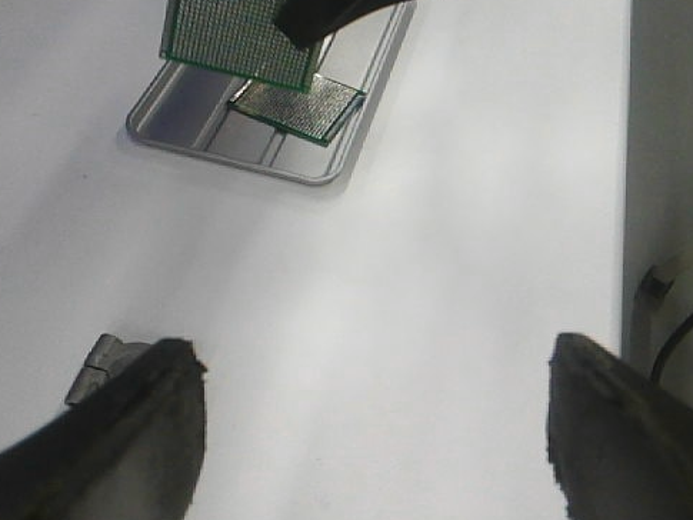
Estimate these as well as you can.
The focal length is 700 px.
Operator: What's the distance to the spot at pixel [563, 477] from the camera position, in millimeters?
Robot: It's roughly 113 mm from the lens.
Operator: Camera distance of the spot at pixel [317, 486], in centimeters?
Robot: About 34.0 cm.
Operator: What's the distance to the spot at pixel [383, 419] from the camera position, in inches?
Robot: Around 14.1 in.
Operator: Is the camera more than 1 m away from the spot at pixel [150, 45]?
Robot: no
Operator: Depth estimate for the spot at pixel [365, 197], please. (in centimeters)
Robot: 44.4 cm or so.
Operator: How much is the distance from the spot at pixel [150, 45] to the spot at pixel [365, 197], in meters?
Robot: roughly 0.212 m
